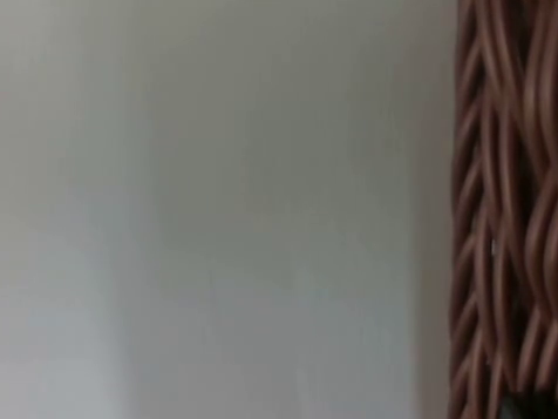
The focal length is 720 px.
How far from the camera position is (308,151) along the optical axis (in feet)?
0.53

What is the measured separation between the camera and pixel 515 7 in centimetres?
14.3

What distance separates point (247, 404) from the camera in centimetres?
16.7

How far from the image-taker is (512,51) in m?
0.14

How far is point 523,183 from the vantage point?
0.15 m

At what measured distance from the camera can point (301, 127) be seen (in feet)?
0.53

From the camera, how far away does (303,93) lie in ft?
0.53

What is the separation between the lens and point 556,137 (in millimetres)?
133
